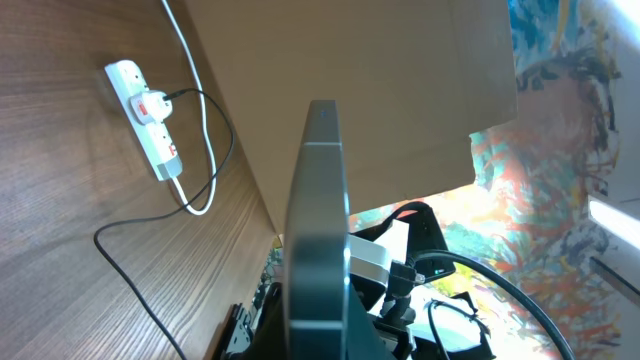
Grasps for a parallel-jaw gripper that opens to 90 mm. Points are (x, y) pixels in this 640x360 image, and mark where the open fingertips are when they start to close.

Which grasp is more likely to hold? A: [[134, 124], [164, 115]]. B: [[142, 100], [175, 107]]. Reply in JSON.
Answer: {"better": "A", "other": "slips"}

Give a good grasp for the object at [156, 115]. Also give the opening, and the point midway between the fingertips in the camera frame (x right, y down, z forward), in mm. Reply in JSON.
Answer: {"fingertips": [[150, 78], [170, 128]], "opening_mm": 85, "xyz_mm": [-268, -128, 539]}

